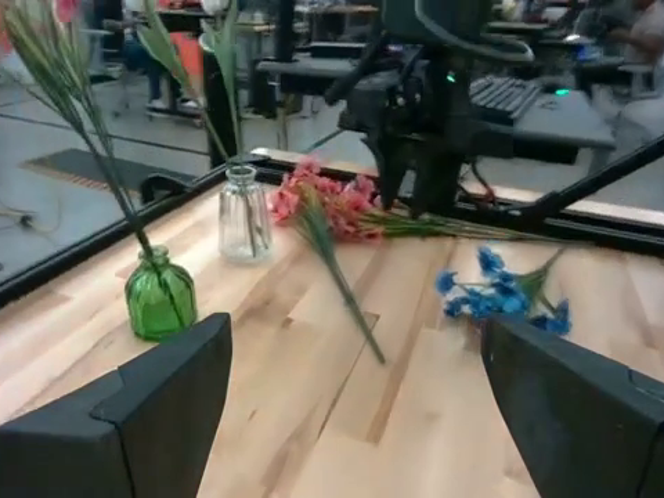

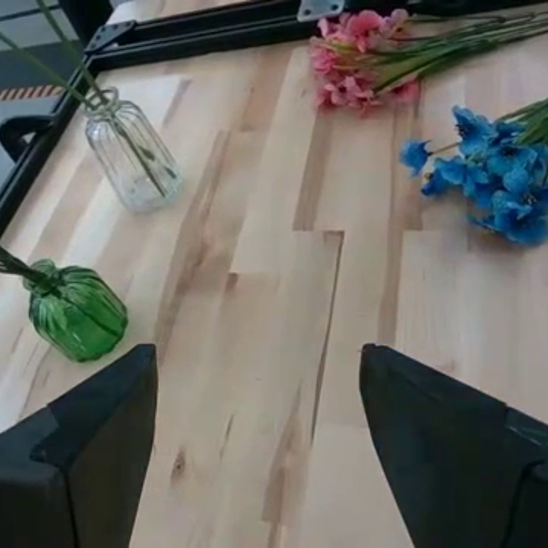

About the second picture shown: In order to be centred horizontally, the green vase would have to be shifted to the right.
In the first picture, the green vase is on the left.
